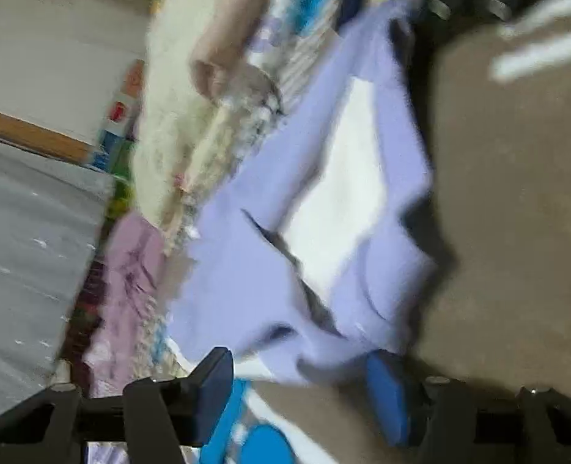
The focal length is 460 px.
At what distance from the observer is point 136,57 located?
1.860 m

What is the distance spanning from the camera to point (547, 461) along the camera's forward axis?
0.058 m

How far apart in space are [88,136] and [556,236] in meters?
1.941

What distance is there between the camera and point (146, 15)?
74.43 inches

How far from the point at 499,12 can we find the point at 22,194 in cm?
179.5

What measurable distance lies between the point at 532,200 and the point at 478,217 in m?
0.022

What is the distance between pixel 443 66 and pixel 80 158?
1.827 meters

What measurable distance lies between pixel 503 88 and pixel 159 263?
1.306 m

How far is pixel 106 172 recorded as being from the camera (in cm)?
174.8

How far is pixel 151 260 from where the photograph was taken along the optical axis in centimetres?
137.4

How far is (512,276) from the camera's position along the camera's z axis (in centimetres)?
11.7

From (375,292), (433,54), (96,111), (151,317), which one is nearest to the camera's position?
(375,292)

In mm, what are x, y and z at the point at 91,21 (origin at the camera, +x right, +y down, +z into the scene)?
(-896, -977, 1804)

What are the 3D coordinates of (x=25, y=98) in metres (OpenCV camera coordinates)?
(-1.133, -0.590, 1.693)

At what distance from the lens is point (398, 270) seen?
0.146m

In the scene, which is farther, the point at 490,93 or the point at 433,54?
the point at 433,54

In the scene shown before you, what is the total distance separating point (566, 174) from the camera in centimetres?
10.9

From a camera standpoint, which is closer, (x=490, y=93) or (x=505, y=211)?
(x=505, y=211)

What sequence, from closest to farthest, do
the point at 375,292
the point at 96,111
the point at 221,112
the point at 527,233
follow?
the point at 527,233, the point at 375,292, the point at 221,112, the point at 96,111

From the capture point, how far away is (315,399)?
193 mm

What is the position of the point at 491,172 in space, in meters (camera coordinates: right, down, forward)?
(0.068, -0.021, 0.140)

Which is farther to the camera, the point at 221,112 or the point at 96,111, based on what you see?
the point at 96,111

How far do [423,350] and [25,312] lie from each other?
1799 millimetres
